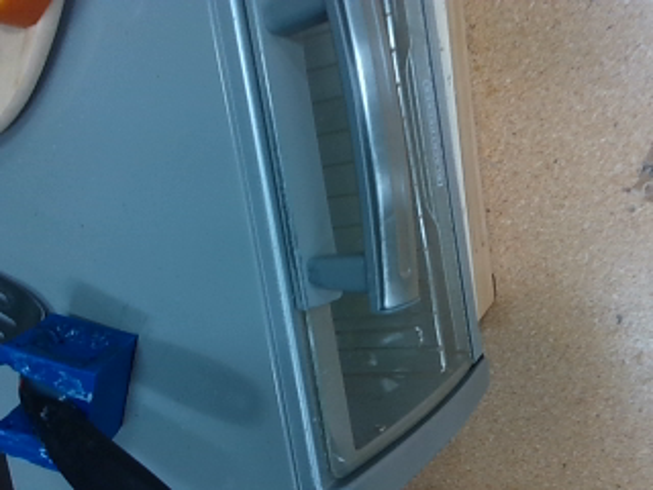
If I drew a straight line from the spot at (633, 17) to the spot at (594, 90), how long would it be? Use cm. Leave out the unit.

5.0

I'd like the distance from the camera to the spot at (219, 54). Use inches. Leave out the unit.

9.6

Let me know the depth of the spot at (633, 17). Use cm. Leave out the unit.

40.2

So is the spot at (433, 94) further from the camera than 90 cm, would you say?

no

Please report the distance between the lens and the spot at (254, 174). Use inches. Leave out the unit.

9.7

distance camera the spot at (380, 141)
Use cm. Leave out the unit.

21.1

